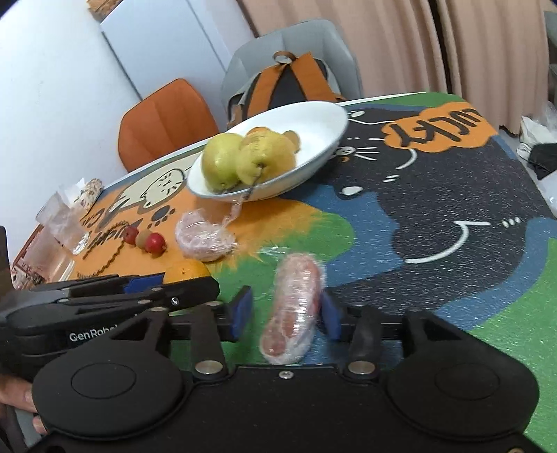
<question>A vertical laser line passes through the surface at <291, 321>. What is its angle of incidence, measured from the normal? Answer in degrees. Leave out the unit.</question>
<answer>15</answer>
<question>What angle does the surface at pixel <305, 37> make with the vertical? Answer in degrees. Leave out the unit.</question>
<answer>32</answer>
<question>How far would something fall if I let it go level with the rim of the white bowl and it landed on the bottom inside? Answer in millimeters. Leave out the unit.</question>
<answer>34</answer>
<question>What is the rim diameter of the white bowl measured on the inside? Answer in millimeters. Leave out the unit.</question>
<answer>192</answer>
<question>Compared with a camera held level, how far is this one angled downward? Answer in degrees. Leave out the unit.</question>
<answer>40</answer>
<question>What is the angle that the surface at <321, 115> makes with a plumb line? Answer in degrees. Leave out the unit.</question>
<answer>49</answer>
